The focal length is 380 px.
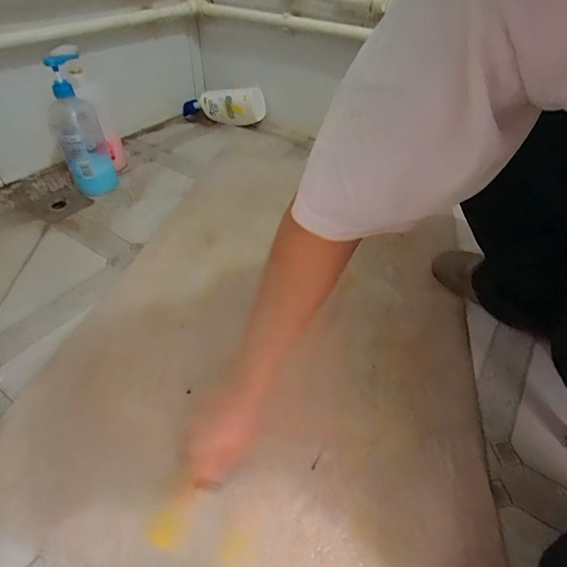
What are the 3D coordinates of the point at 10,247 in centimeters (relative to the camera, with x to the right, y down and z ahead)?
(-53.3, -7.0, 73.8)

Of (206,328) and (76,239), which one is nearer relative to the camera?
(206,328)

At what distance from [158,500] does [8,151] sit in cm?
97.8

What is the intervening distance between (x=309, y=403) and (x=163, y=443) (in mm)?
183

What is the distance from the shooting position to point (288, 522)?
0.391 m

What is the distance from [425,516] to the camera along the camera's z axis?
41.0cm

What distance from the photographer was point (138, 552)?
1.222ft

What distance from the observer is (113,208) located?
82.2cm

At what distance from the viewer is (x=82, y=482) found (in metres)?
0.413

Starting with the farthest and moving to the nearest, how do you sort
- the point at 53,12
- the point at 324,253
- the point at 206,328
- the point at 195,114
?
the point at 195,114
the point at 53,12
the point at 206,328
the point at 324,253

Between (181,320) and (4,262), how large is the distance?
39.8 cm

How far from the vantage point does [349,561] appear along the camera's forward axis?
1.210ft

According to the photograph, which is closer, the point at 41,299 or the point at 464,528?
the point at 464,528

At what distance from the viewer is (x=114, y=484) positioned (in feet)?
1.357

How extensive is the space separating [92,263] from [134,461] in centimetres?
38.8

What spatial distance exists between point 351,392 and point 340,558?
188 millimetres

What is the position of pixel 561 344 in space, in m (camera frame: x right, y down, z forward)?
(0.397, 0.087, 0.541)

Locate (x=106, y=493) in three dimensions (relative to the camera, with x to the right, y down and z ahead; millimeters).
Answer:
(-191, 226, 407)

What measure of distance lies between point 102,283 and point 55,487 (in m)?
0.331

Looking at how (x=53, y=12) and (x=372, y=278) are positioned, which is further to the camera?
(x=53, y=12)

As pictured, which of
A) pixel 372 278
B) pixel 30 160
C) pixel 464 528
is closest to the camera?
pixel 464 528

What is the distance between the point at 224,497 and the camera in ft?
1.312

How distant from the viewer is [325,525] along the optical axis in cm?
39.1
